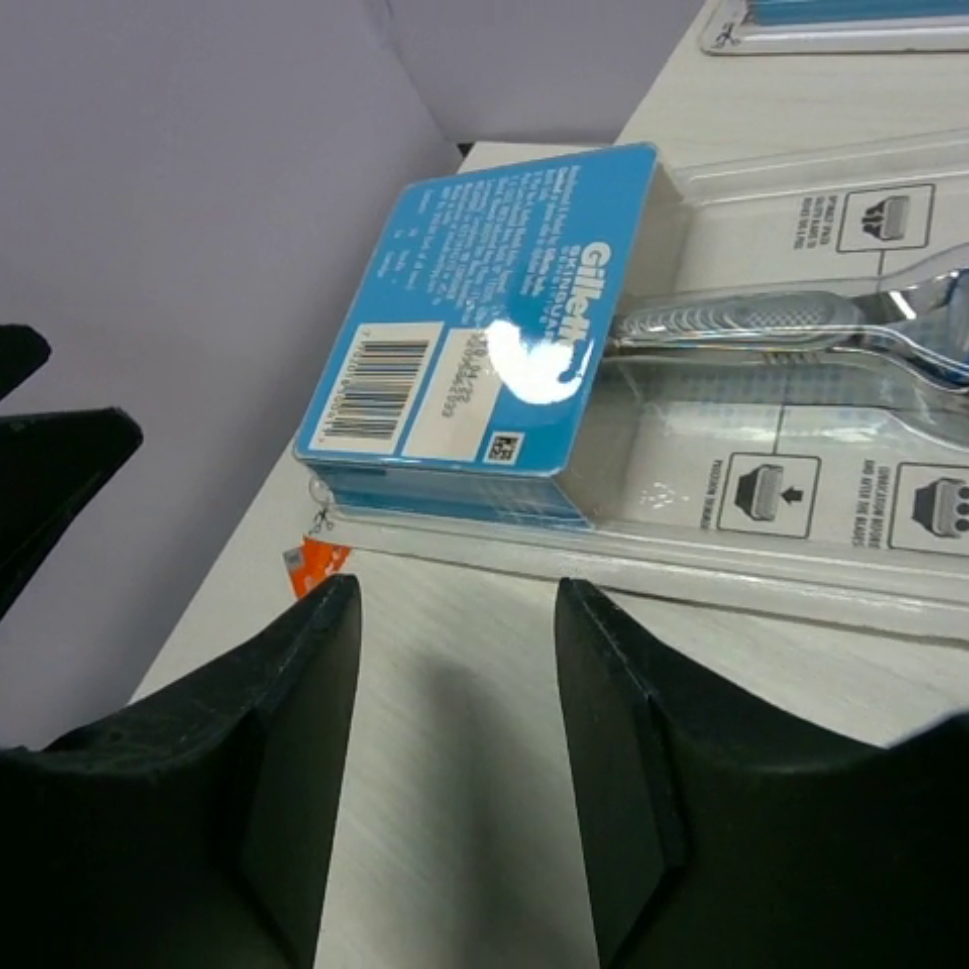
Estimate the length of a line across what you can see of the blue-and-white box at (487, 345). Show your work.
Real span ≈ 8.5 cm
Endpoints: (445, 513), (535, 161)
Span in the image = √((535 − 445)² + (513 − 161)²) = 363 px
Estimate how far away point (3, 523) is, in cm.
19.2
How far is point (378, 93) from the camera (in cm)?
74.9
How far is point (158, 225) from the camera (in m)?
0.636
